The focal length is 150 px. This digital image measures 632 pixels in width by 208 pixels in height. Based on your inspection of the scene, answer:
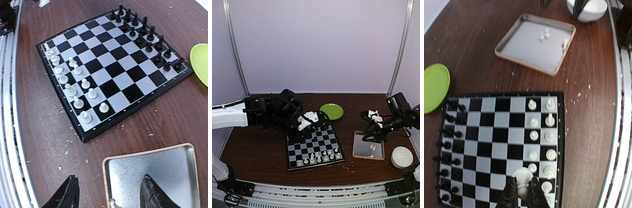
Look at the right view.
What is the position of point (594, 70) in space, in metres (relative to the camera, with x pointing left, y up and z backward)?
(-0.159, 0.081, -0.321)

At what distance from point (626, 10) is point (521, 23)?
31.0cm

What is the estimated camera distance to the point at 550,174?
0.25m

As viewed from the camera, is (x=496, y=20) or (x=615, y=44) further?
(x=496, y=20)

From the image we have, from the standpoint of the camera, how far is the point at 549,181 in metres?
0.24

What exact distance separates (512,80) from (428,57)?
33.9 centimetres

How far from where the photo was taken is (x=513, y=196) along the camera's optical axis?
7.1 cm

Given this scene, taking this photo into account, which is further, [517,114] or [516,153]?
[517,114]

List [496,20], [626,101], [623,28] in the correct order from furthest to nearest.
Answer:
[496,20]
[623,28]
[626,101]

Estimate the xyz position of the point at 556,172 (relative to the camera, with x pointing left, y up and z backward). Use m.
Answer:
(-0.054, -0.126, -0.248)

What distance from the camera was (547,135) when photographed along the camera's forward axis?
0.879 feet

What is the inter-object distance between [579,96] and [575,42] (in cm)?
15.5

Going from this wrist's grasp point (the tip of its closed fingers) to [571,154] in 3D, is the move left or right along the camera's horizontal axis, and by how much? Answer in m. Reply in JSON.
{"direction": "right", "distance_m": 0.091}

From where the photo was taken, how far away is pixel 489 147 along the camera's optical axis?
276 mm

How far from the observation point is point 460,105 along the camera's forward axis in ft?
1.00

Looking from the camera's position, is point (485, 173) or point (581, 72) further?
point (581, 72)

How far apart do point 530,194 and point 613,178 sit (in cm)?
26.2

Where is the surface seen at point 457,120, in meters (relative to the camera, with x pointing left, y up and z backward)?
(0.157, -0.037, -0.299)

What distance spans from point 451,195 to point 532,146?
0.712 ft

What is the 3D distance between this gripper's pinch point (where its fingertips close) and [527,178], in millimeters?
6

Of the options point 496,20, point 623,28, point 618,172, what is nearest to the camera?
point 618,172

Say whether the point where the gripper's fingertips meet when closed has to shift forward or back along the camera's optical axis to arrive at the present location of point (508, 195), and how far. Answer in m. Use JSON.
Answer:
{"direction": "back", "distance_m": 0.024}

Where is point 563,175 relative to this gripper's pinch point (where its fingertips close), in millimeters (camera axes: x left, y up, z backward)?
(-70, -77, -154)

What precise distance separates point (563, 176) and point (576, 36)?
34.6cm

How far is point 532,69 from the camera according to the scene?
33.9cm

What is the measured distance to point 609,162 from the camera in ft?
0.83

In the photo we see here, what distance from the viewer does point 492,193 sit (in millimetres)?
246
